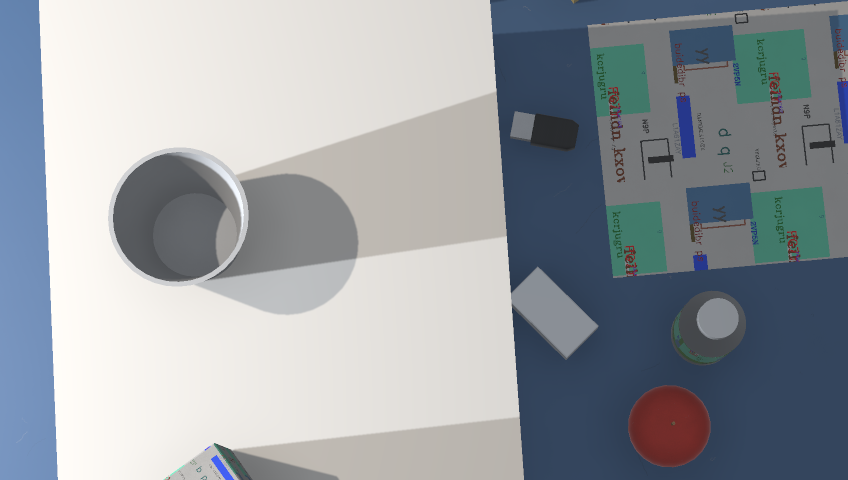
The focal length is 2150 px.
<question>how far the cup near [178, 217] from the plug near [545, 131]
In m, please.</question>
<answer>About 0.43 m.</answer>
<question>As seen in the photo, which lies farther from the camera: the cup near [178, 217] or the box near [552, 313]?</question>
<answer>The box, it's more distant.</answer>
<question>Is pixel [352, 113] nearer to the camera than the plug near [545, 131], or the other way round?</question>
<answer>Pixel [352, 113], it seems.</answer>
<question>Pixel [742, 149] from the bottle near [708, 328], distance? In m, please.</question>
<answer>About 0.20 m.</answer>
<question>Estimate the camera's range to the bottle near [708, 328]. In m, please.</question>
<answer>It's about 1.60 m away.</answer>
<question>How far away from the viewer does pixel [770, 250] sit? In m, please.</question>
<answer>Around 1.73 m.</answer>
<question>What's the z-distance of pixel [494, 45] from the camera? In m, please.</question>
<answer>I'd say 1.76 m.</answer>
